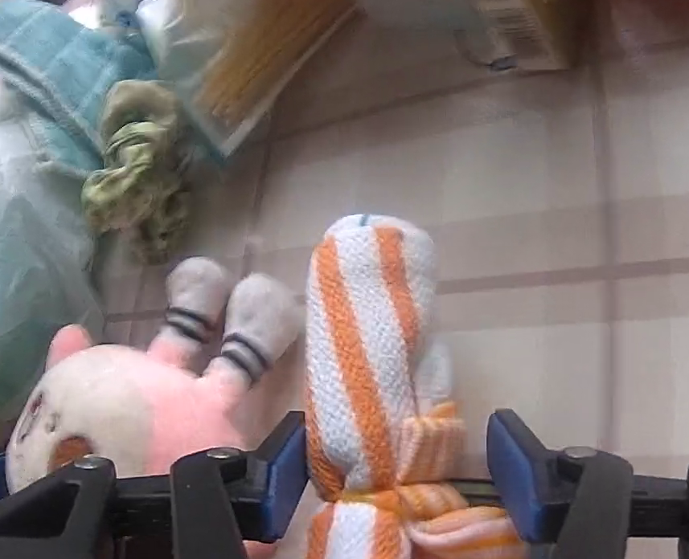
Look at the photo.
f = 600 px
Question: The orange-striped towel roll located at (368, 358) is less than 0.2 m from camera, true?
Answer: yes

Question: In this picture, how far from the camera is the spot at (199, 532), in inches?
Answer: 2.9 in

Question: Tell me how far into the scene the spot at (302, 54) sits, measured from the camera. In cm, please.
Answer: 25.9 cm

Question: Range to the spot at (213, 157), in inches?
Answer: 10.4 in

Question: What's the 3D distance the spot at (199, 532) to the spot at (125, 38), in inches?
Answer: 13.5 in

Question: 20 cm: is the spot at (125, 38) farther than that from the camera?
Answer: yes

